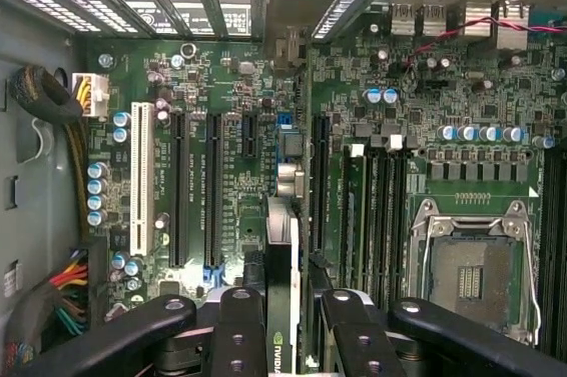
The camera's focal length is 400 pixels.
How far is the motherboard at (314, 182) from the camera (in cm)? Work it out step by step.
Physical size ≈ 27.2 cm
Opposite edges: (90, 176), (544, 190)
Apparent size = √((544 - 90)² + (190 - 176)²) = 454 px
Distance from the camera = focal length · physical size / apparent size = 400 · 27.2 / 454 = 24.0 cm
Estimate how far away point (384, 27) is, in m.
0.226
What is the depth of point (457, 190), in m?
0.238
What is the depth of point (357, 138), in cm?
23.5
